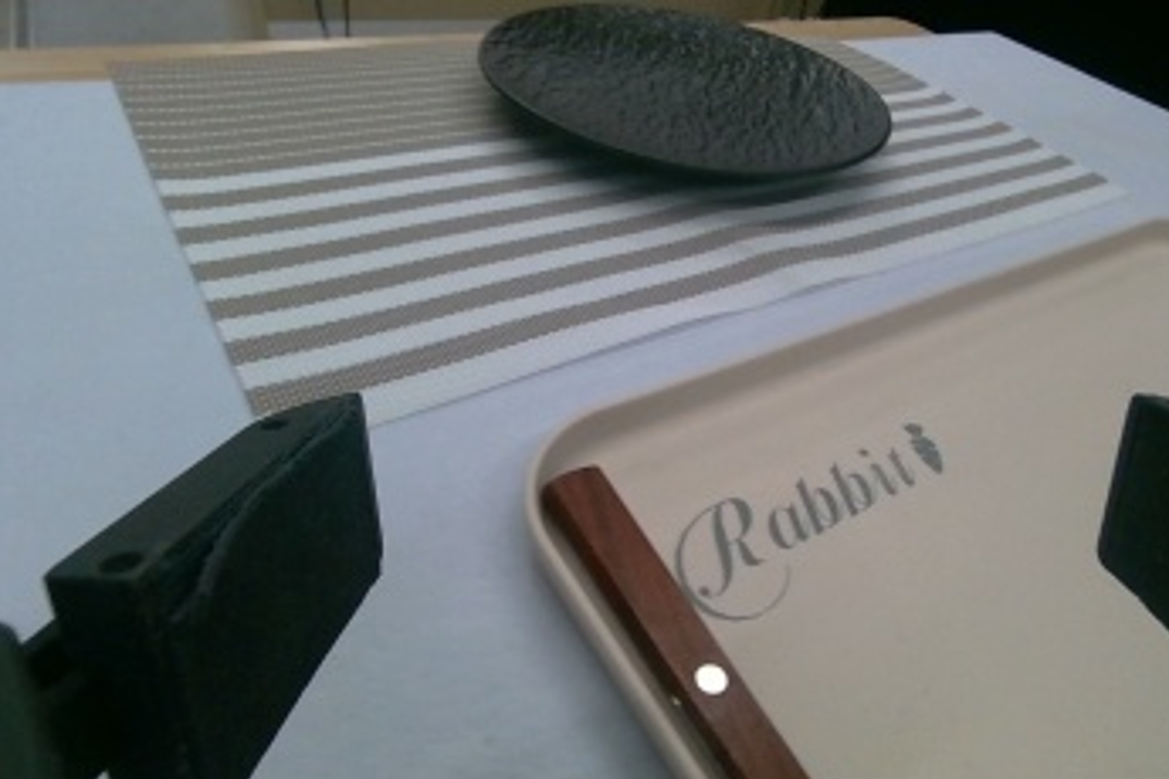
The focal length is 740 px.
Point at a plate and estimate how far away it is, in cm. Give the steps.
Position in the image: (679, 89)
Endpoints: (485, 40), (886, 141)
Size in the image = √((886 − 485)² + (141 − 40)²) = 414 px
Real size ≈ 20.4 cm
Distance from the camera = focal length × real size / size in the image = 740 × 20.4 / 414 = 36.5 cm
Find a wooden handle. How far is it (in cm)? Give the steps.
Position in the image: (682, 655)
Endpoints: (653, 669), (706, 633)
Size in the image = √((706 − 653)² + (669 − 633)²) = 64 px
Real size ≈ 1.3 cm
Distance from the camera = focal length × real size / size in the image = 740 × 1.3 / 64 = 15.0 cm
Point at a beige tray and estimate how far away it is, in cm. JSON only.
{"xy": [974, 682], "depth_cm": 17.2}
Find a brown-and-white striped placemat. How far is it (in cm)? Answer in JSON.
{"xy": [428, 252], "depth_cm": 26.6}
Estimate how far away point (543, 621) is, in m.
0.17
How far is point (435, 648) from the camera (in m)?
0.16
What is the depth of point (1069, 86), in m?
0.55
